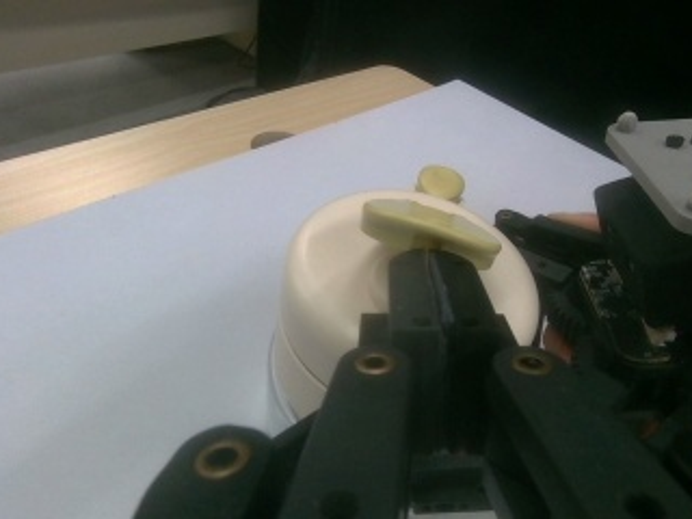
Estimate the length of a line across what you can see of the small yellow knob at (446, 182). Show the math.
Physical size ≈ 1.8 cm
Edges: (418, 174), (463, 188)
Size in the image = sqrt((463 - 418)^2 + (188 - 174)^2) = 47 px
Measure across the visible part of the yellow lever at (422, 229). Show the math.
Physical size ≈ 3.4 cm
Edges: (363, 218), (501, 245)
Size in the image = sqrt((501 - 363)^2 + (245 - 218)^2) = 141 px
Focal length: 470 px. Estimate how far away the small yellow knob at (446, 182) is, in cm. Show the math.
Distance from the camera = focal length * physical size / size in the image = 470 * 1.8 / 47 = 18.0 cm
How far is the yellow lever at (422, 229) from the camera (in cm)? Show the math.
Distance from the camera = focal length * physical size / size in the image = 470 * 3.4 / 141 = 11.3 cm
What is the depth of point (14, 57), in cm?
115.8
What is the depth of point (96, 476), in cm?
18.5
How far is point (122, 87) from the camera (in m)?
1.60
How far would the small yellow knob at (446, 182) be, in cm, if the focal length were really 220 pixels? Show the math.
Distance from the camera = focal length * physical size / size in the image = 220 * 1.8 / 47 = 8.4 cm
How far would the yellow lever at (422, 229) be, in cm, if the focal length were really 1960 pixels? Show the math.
Distance from the camera = focal length * physical size / size in the image = 1960 * 3.4 / 141 = 47.3 cm
